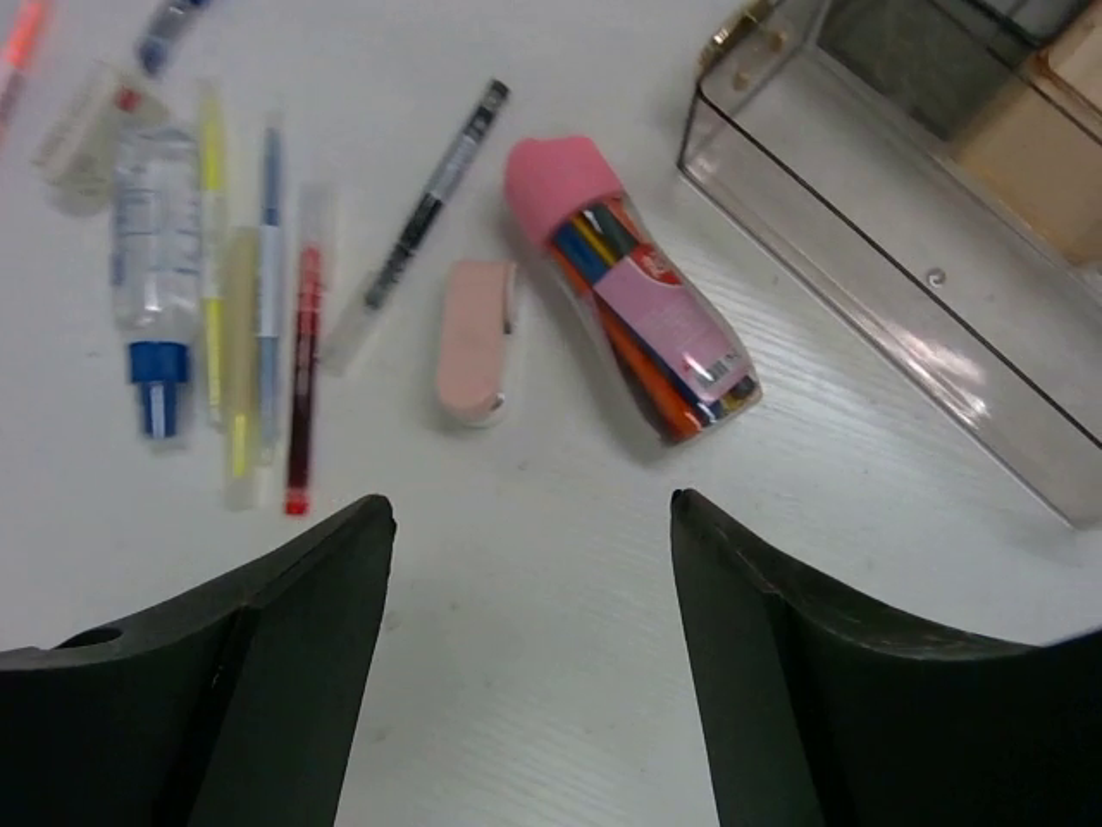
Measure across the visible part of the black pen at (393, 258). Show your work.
True size ≈ 14.4 cm
Edges: (327, 369), (500, 83)
Size in the image = √((500 − 327)² + (369 − 83)²) = 334 px
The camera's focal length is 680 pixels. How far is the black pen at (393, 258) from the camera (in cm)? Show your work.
Depth = focal length × true size / size in the image = 680 × 14.4 / 334 = 29.3 cm
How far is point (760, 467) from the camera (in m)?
0.276
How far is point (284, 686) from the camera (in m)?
0.090
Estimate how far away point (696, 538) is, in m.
0.122
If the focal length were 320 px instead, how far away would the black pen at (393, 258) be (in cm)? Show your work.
Depth = focal length × true size / size in the image = 320 × 14.4 / 334 = 13.8 cm
